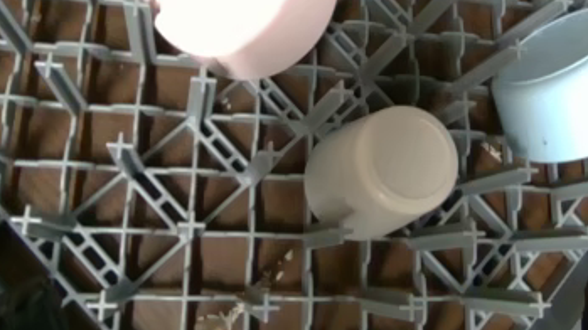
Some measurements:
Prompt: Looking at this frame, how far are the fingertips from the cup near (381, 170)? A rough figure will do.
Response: 18 cm.

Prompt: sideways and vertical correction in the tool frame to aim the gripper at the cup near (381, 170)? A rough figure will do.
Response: Right 3 cm; down 8 cm.

